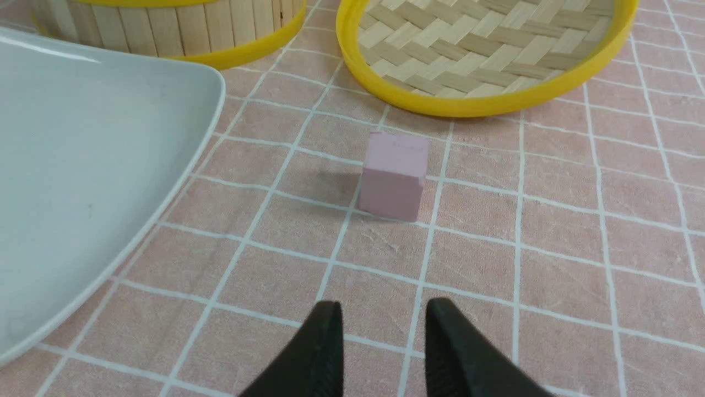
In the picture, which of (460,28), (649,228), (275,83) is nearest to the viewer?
(649,228)

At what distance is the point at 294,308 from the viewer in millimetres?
240

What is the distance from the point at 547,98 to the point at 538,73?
0.029 m

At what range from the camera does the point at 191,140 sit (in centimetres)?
30.6

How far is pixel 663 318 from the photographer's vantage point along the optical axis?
0.815 ft

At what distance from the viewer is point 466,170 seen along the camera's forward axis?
31.8 centimetres

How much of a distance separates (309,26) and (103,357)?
1.056 ft

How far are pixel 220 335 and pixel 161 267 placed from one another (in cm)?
5.3

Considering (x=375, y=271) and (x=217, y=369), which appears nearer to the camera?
(x=217, y=369)

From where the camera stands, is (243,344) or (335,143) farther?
(335,143)

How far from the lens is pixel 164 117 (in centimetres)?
32.7

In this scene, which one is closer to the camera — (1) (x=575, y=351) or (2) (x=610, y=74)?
(1) (x=575, y=351)

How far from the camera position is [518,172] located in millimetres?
320

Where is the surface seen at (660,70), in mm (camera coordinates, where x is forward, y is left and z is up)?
(423, -250, 115)

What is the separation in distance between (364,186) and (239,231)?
7.3 cm

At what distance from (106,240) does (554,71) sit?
0.981 feet

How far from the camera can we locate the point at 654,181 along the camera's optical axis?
32.2cm

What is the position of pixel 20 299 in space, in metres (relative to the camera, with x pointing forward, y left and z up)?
(0.231, 0.158, -0.043)

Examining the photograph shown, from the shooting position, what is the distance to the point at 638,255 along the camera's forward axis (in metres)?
0.277

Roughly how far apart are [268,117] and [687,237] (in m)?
0.270

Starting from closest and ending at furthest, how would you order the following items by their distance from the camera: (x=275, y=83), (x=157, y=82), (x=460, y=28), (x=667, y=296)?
1. (x=667, y=296)
2. (x=157, y=82)
3. (x=275, y=83)
4. (x=460, y=28)

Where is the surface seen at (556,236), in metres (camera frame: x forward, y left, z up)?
(0.283, -0.109, -0.017)

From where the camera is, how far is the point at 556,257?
27.2 cm
